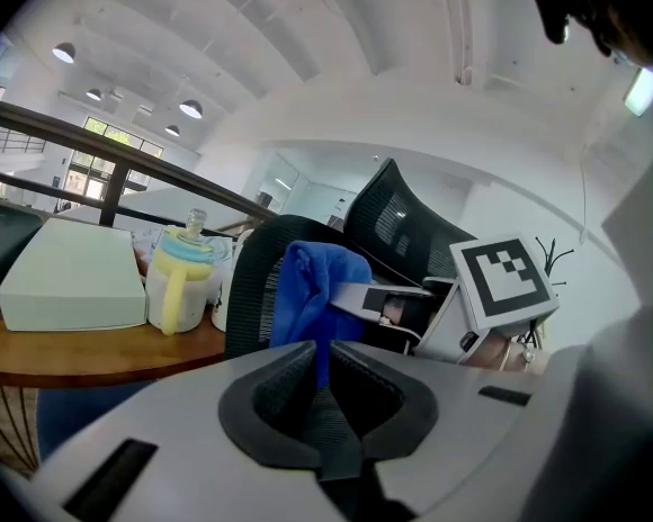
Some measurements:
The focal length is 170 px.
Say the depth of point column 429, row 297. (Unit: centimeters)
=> 11.4 cm
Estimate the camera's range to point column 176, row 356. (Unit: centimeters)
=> 19.1 cm
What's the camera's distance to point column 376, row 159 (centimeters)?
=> 288.9 cm
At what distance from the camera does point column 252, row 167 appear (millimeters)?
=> 2825 mm
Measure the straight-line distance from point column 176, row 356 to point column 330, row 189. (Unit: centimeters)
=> 434.1 cm
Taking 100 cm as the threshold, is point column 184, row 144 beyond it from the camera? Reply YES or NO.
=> YES
